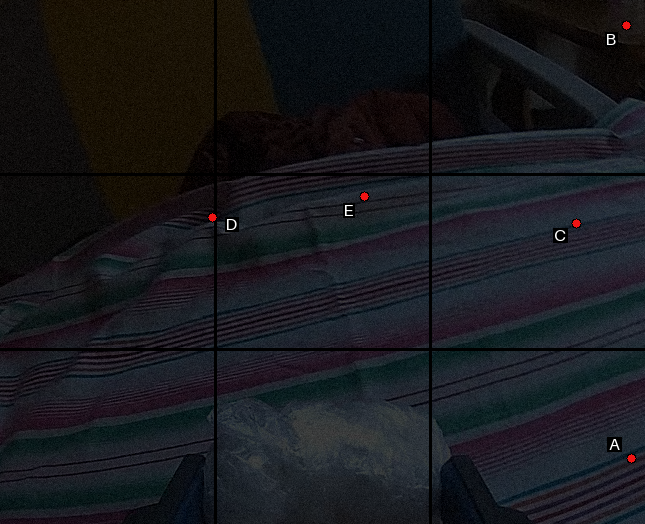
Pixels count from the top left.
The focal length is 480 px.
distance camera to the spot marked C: 0.338 metres
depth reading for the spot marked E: 0.392 metres
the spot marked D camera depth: 0.412 metres
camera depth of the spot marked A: 0.195 metres
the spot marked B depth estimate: 0.701 metres
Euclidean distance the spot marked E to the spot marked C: 0.173 metres
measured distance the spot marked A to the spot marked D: 0.363 metres
